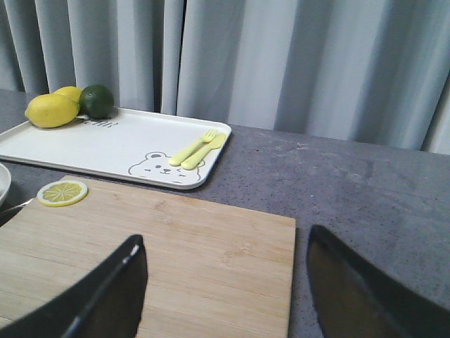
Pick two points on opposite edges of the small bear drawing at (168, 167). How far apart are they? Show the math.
Physical size ≈ 10.0 cm
Endpoints: (140, 162), (199, 173)
Size in pixels = √((199 − 140)² + (173 − 162)²) = 60 px
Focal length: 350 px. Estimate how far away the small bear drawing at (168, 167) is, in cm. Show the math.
Distance = focal length × physical size / size in pixels = 350 × 10.0 / 60 = 58.3 cm
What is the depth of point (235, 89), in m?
0.774
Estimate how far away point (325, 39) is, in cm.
69.1
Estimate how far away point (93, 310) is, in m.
0.072
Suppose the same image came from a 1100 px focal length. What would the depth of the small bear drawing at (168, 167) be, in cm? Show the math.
Distance = focal length × physical size / size in pixels = 1100 × 10.0 / 60 = 183.3 cm
